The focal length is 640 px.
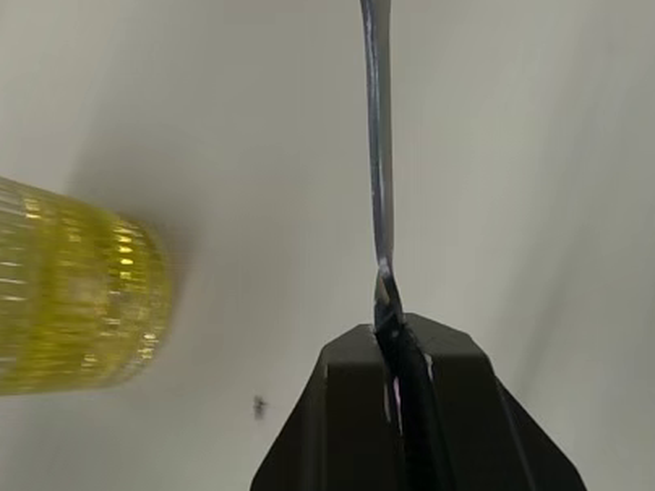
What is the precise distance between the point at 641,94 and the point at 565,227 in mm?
44

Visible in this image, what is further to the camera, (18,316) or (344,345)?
(18,316)

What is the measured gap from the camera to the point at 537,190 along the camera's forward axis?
7.52 inches

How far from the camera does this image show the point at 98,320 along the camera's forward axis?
0.207 m

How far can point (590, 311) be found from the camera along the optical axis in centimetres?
17.8

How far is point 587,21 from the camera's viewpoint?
195 millimetres

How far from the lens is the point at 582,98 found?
7.53 inches

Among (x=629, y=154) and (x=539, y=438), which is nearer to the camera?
(x=539, y=438)

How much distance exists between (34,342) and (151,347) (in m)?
0.051

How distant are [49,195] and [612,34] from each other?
18.3 centimetres

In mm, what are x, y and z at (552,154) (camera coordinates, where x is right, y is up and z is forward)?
(67, 27, 191)

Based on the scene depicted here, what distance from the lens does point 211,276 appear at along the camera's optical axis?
9.20 inches

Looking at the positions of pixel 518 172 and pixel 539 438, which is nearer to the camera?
pixel 539 438

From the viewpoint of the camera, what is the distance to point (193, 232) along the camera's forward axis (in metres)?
0.240

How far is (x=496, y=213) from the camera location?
19.4 cm

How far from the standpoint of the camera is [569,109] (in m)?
0.192

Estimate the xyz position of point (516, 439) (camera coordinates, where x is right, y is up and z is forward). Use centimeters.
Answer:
(2.0, -2.1, 6.6)

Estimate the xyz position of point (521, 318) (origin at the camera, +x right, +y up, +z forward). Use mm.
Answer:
(57, -22, 185)

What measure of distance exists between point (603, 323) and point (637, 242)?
0.96 inches

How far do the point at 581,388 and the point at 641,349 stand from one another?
19mm
